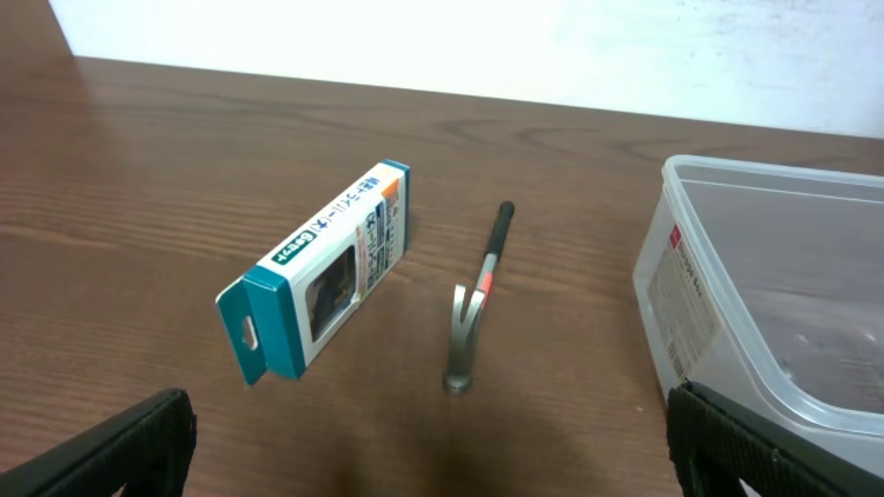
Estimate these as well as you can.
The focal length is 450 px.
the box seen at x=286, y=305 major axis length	143 mm
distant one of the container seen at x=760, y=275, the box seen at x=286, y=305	the container
